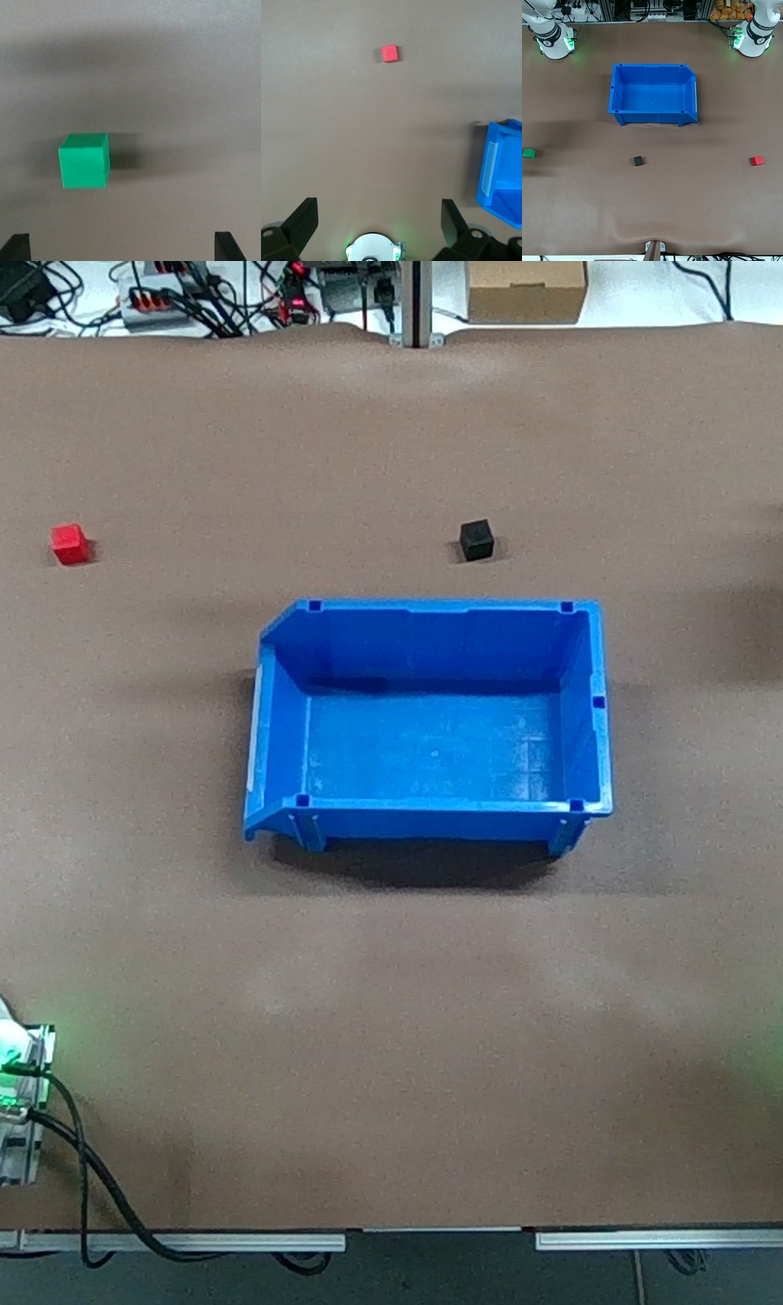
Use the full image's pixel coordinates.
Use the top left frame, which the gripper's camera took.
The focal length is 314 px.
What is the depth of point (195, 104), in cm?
26.4
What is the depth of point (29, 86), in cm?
26.2
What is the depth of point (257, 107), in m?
0.26
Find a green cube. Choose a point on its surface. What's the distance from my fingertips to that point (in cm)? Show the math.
Where the fingertips would meet: pixel (122, 237), depth: about 16.4 cm
Green cube: pixel (84, 160), depth: about 24.4 cm
Forward = object depth - fingertip depth = 24.4 - 16.4 = 8.0 cm
Right of the fingertips: about -3.5 cm
Down from the fingertips: about -3.1 cm
Total distance = sqrt(forward^2 + right^2 + down^2) = sqrt(8.0^2 + (-3.5)^2 + (-3.1)^2) = 9.3 cm
